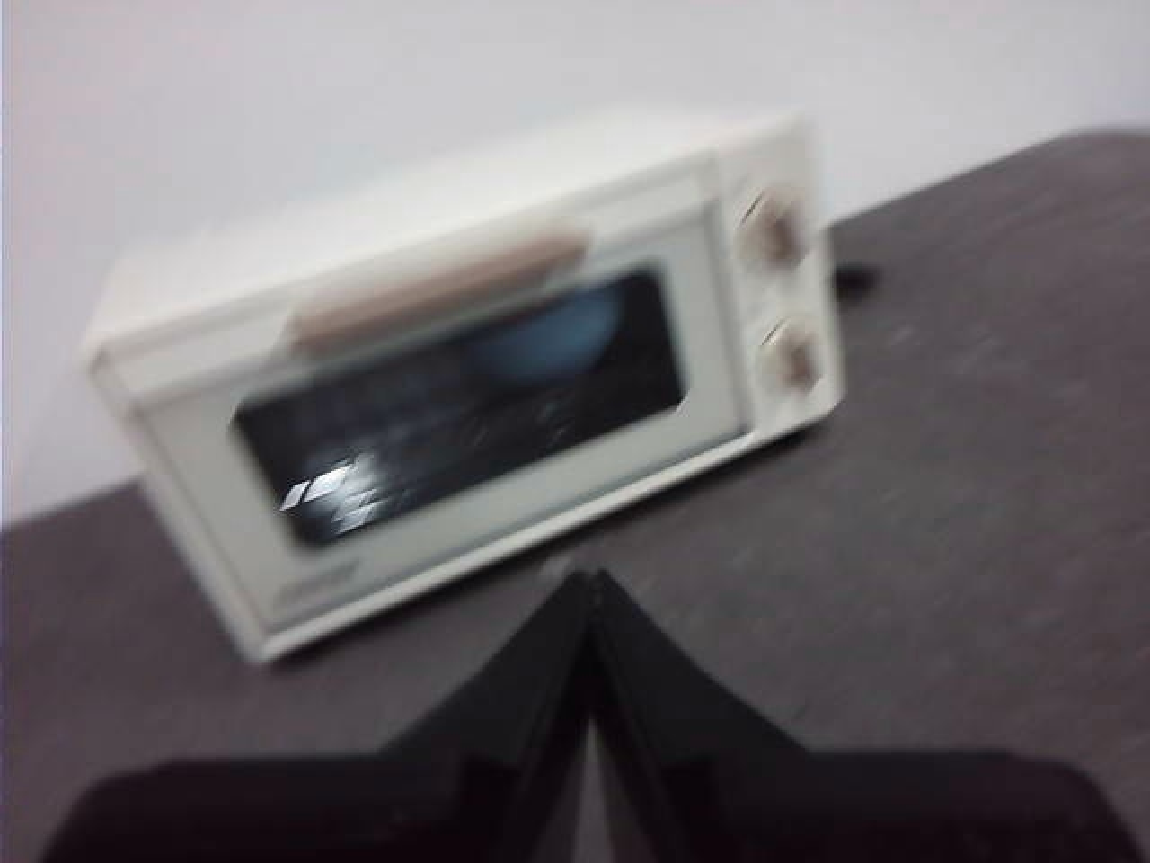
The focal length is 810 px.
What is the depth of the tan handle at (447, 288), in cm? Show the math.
Physical size ≈ 13.9 cm
Endpoints: (293, 334), (586, 247)
Size in pixels = √((586 − 293)² + (334 − 247)²) = 306 px
Depth = focal length × physical size ÷ size in pixels = 810 × 13.9 ÷ 306 = 36.8 cm
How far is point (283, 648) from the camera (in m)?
0.412
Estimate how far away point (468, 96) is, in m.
0.675
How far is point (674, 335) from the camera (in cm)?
43.1
